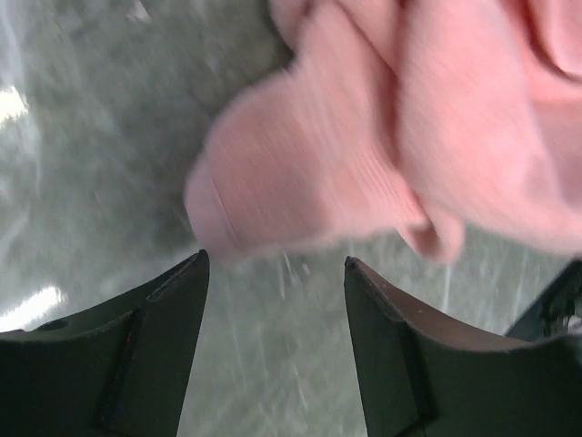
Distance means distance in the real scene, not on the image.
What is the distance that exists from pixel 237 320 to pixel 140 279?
63 mm

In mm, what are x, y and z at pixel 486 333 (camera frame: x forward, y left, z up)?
(78, -44, -25)

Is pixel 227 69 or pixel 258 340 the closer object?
pixel 227 69

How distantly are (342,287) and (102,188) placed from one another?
16.0 centimetres

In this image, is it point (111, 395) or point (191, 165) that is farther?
point (191, 165)

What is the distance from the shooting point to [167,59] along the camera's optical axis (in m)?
0.152

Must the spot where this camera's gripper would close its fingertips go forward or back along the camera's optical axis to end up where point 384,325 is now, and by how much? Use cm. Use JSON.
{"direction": "back", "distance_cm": 6.2}

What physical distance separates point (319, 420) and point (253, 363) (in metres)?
0.094

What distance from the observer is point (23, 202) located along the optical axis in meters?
0.141

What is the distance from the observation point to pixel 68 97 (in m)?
0.139

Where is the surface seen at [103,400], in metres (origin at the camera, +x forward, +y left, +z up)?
(0.069, 0.036, -0.035)

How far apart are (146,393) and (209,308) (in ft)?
0.359

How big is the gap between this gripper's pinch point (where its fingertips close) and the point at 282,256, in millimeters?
63

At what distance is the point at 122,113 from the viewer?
150 millimetres

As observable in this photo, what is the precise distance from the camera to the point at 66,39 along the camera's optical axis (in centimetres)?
13.3

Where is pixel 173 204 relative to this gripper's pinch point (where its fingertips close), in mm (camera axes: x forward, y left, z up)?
(22, 50, 26)

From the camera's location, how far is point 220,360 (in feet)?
0.693

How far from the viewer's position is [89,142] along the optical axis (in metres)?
0.147

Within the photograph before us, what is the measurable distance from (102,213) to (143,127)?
42 millimetres

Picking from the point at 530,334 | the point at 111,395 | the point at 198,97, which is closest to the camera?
the point at 111,395

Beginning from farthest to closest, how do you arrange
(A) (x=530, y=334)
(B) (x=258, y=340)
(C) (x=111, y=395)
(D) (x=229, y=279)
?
(A) (x=530, y=334) > (B) (x=258, y=340) > (D) (x=229, y=279) > (C) (x=111, y=395)

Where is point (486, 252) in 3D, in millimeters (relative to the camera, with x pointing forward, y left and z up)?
(328, -183, -30)

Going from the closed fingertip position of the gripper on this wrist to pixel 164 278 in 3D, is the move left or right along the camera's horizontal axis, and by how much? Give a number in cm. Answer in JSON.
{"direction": "left", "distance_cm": 3.4}

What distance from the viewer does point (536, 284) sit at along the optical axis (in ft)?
1.320

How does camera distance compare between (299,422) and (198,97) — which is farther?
(299,422)

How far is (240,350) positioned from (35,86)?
6.62 inches

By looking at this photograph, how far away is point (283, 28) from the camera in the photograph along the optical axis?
0.558 feet
